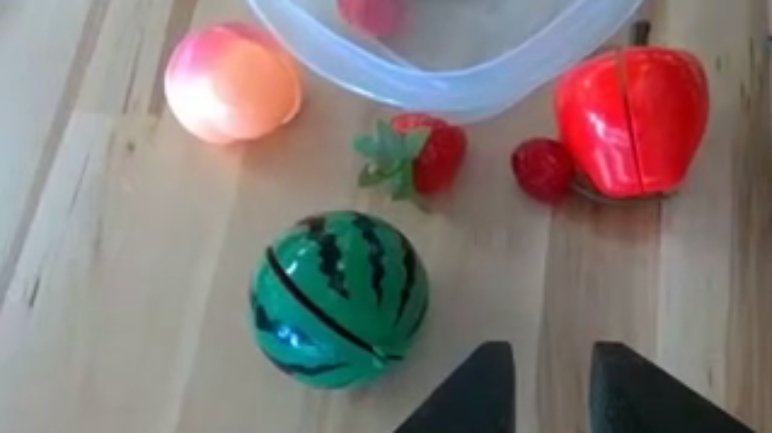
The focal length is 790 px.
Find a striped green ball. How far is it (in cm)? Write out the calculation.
Position in the image: (340, 284)
Endpoints: (297, 379), (377, 219)
Apparent size = sqrt((377 - 297)^2 + (379 - 219)^2) = 179 px
Physical size: about 6.0 cm
Depth = focal length * physical size / apparent size = 790 * 6.0 / 179 = 26.5 cm
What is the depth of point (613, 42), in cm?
34.4
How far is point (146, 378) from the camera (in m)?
0.305
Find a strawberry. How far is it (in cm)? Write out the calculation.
Position in the image: (417, 146)
Endpoints: (369, 158), (463, 158)
Apparent size = 463 - 369 = 94 px
Physical size: about 3.7 cm
Depth = focal length * physical size / apparent size = 790 * 3.7 / 94 = 31.1 cm
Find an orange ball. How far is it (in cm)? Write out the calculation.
Position in the image: (233, 73)
Endpoints: (168, 95), (299, 69)
Apparent size = sqrt((299 - 168)^2 + (95 - 69)^2) = 134 px
Physical size: about 5.3 cm
Depth = focal length * physical size / apparent size = 790 * 5.3 / 134 = 31.2 cm
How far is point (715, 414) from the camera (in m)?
0.082
